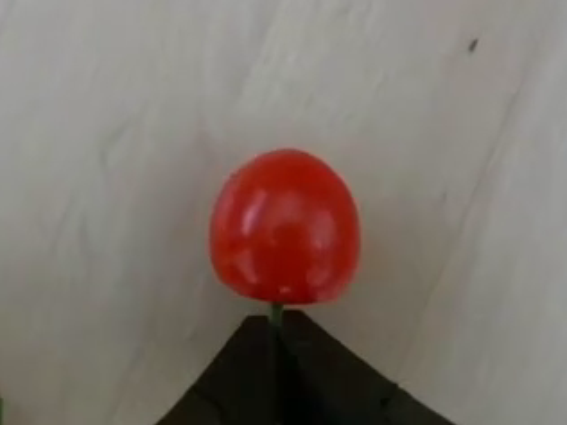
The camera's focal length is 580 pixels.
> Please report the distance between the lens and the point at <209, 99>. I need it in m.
It's roughly 0.095 meters from the lens.
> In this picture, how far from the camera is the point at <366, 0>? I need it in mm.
The point at <366, 0> sits about 97 millimeters away.
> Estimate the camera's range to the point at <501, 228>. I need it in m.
Close to 0.102 meters.
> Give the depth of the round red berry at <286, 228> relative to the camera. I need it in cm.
About 8.9 centimeters.
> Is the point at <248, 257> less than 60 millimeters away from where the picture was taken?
no
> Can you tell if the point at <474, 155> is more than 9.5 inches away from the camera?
no
